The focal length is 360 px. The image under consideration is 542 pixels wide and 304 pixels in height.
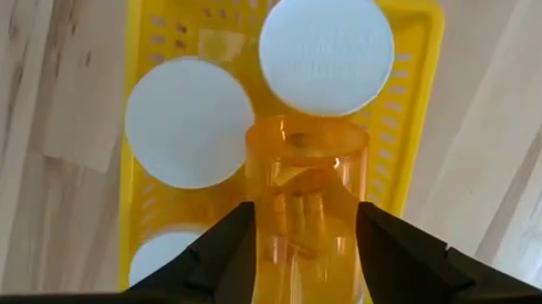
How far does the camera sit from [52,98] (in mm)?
189

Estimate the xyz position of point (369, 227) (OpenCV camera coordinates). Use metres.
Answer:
(0.026, 0.019, 0.092)

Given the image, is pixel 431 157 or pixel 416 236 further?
pixel 431 157

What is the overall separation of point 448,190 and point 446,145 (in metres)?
0.03

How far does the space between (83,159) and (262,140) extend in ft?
0.41

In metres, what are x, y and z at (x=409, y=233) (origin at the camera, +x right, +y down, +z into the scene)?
(0.032, 0.019, 0.082)

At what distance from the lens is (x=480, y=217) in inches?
8.28

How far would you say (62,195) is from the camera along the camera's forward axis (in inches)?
7.90

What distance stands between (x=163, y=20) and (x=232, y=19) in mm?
32

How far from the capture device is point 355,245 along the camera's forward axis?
11.4cm

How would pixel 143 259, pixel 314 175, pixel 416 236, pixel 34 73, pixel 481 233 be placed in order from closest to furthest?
pixel 416 236 → pixel 314 175 → pixel 143 259 → pixel 34 73 → pixel 481 233

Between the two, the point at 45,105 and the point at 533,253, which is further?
the point at 533,253

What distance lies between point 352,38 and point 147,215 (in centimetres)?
10.6

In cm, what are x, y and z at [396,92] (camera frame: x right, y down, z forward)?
(5.0, -2.4, 14.2)

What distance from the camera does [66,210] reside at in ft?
0.67

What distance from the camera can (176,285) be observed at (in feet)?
0.20

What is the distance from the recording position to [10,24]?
0.18 meters

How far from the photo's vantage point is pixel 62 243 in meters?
0.21

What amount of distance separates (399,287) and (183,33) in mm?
130

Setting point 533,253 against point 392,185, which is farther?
point 533,253

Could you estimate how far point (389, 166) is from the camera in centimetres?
14.7

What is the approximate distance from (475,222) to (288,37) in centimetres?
16.9

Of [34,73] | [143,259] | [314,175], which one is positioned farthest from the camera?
[34,73]
